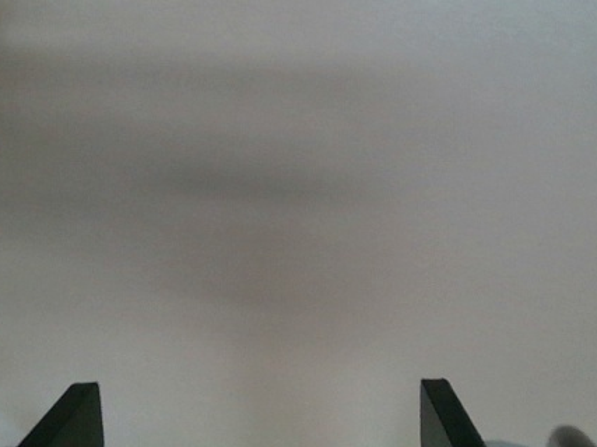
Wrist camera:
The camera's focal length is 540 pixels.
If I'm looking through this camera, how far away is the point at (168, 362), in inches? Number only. 26.8
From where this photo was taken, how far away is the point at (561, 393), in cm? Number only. 59.4
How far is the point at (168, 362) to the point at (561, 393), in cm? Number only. 45.5
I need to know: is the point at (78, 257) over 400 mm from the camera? Yes.
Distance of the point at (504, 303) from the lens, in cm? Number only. 56.9
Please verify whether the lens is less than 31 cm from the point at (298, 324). No.
